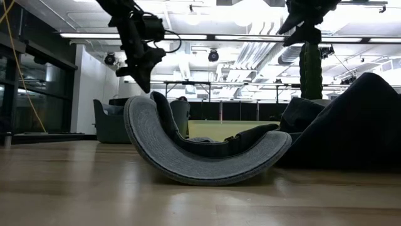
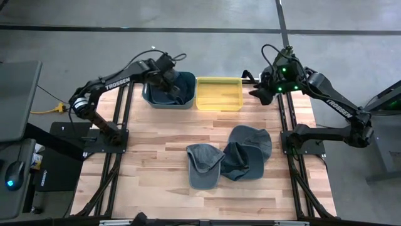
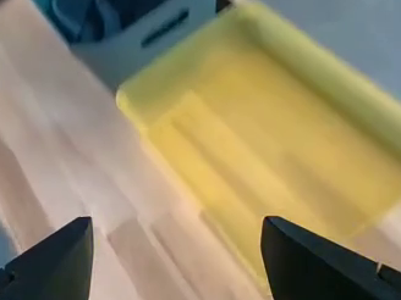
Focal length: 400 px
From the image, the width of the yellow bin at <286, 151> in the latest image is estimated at 20cm.
